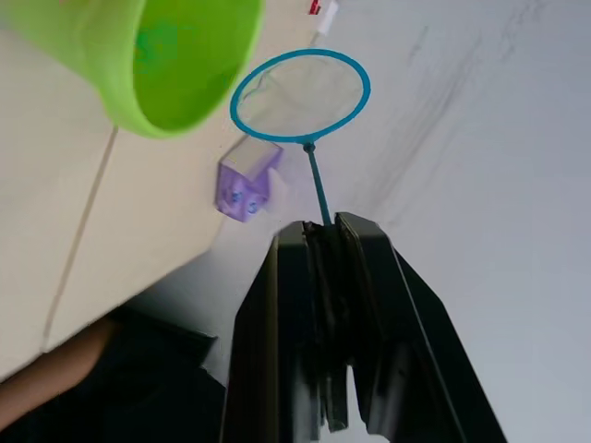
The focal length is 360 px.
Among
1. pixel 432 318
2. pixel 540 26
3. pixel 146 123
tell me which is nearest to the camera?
pixel 432 318

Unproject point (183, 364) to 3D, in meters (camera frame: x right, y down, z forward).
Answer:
(-0.255, 0.330, 0.816)

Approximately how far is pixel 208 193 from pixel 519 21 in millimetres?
540

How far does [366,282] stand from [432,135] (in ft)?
2.049

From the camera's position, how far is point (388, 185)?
67.3 cm

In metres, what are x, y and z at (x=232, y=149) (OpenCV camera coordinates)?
(-0.093, -0.102, 0.529)

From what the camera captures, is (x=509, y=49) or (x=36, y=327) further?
(x=509, y=49)

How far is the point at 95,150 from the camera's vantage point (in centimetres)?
28.6

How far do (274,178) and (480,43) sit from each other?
39.5 centimetres

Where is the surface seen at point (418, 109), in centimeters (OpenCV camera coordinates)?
(21.2, -18.8, 62.1)

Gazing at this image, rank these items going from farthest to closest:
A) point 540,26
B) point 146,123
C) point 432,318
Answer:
1. point 540,26
2. point 146,123
3. point 432,318

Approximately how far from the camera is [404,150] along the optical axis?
0.648m

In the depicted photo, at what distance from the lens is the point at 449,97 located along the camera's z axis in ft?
1.970

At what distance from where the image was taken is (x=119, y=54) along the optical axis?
13.9 cm

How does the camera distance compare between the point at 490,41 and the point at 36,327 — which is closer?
the point at 36,327

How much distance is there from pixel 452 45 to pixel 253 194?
40.1cm

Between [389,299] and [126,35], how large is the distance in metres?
0.136

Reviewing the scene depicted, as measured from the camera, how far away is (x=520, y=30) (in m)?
0.542

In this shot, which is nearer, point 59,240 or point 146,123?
point 146,123

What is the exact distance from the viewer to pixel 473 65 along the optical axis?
1.889ft

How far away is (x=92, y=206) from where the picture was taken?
0.324 m

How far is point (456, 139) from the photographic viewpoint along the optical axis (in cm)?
61.5

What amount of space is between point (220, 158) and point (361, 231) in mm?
454
